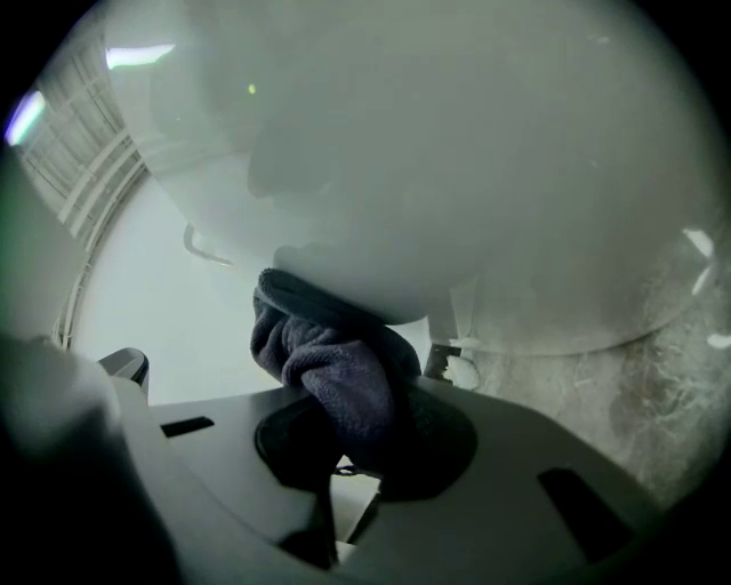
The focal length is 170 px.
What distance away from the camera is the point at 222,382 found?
1.145ft

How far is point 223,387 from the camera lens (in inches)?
13.53

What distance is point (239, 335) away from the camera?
1.310 feet

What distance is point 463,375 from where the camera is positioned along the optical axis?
0.347 m

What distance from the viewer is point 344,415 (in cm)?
6.7

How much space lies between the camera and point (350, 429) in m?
0.066

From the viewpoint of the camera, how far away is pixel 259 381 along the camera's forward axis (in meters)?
0.369

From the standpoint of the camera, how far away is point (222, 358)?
37.1 cm
